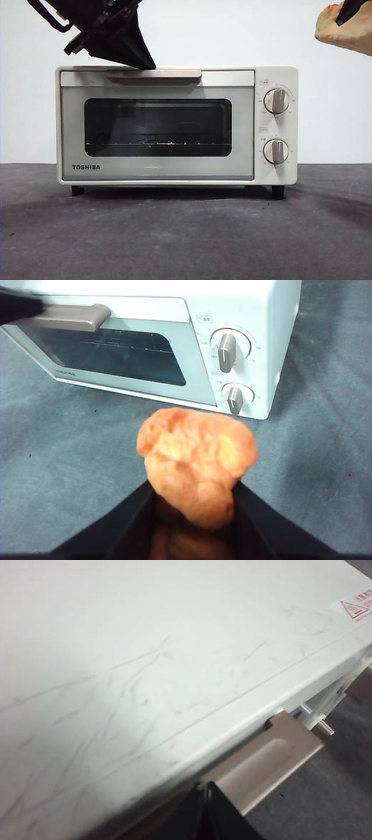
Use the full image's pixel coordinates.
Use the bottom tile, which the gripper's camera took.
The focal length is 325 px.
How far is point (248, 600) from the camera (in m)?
0.191
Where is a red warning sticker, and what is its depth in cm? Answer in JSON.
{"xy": [363, 605], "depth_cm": 21.5}
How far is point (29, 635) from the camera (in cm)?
14.1
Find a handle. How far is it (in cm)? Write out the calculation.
Position in the image: (272, 760)
Endpoints: (247, 744), (281, 782)
Apparent span = sqrt((281 - 247)**2 + (782 - 744)**2) = 51 px
Physical span ~ 2.2 cm
Distance from the camera = focal length * physical span / apparent span = 325 * 2.2 / 51 = 14.0 cm
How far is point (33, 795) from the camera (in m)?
0.104
